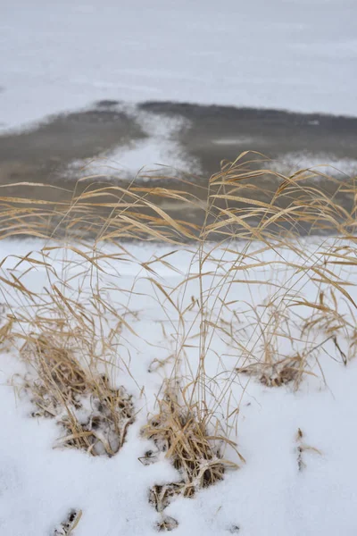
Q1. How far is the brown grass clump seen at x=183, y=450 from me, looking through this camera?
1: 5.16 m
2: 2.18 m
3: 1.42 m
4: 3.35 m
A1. 2

